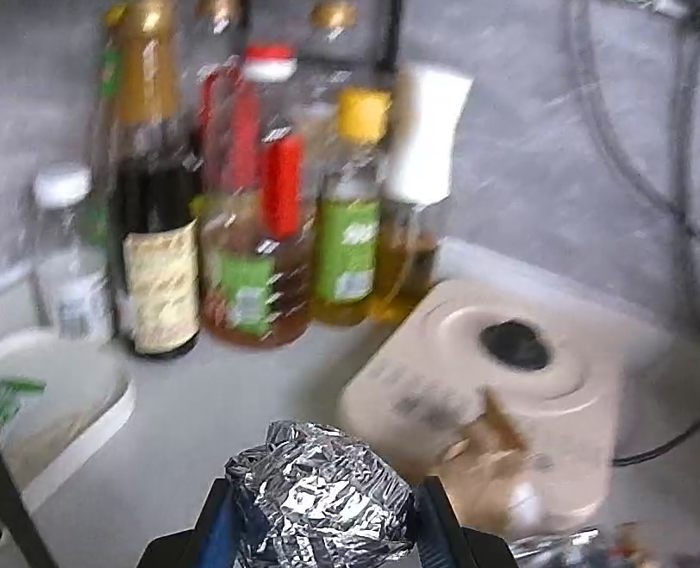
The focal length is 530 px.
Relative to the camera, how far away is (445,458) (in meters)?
0.238

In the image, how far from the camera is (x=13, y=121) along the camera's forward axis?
0.309 metres

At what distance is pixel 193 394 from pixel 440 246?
233mm

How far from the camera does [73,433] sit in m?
0.267

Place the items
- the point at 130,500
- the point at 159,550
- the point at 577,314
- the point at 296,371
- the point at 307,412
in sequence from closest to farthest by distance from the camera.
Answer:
the point at 159,550 < the point at 130,500 < the point at 307,412 < the point at 296,371 < the point at 577,314

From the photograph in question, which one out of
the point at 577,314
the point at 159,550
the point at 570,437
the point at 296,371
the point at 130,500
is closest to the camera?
the point at 159,550

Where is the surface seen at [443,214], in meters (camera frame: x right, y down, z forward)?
(0.076, -0.058, 0.429)

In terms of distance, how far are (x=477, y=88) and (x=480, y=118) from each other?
0.026 m

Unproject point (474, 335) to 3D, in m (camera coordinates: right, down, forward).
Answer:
(0.094, 0.038, 0.393)

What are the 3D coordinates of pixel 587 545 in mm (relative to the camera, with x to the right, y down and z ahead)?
(105, 108, 192)

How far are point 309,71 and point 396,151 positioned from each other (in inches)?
4.05

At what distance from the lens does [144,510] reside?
25.1 centimetres

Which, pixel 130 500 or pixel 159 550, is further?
pixel 130 500

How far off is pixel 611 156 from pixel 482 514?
1.004ft

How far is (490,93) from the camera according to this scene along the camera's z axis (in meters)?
0.414

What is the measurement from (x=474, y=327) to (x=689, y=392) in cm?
21.5

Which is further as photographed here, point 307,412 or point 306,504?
point 307,412

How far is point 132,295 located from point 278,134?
0.143 metres

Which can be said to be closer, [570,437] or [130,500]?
[130,500]

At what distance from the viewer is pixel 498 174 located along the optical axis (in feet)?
1.441

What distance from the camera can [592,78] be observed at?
1.210 feet

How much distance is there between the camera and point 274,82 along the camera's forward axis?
324 mm

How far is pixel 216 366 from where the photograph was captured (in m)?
0.371
